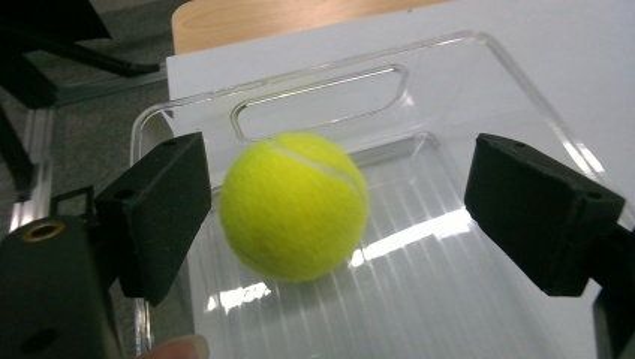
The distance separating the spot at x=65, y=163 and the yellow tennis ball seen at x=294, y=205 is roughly forty-six inches.
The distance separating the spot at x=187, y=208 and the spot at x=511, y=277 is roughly six inches.
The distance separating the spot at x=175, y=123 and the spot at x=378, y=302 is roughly five inches.
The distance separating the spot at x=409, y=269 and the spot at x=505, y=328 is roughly two inches.
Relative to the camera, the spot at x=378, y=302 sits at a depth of six inches.
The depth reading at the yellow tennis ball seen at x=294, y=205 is five inches.
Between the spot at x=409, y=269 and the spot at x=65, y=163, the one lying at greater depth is the spot at x=65, y=163.
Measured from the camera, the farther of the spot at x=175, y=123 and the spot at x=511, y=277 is the spot at x=511, y=277.
